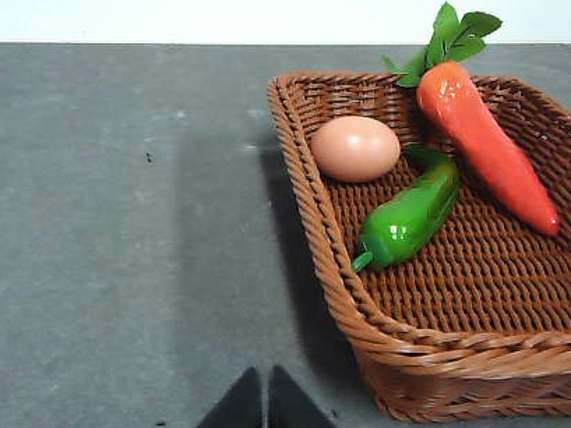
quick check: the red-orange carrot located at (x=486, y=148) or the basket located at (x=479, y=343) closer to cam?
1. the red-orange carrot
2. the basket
2
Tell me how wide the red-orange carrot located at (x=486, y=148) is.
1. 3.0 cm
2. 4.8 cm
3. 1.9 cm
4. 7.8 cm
1
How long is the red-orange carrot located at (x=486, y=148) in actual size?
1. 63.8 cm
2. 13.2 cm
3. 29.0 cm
2
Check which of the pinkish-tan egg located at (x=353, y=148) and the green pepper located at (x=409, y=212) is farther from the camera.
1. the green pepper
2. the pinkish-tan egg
2
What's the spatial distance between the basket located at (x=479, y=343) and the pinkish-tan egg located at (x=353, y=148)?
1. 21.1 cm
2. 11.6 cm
1
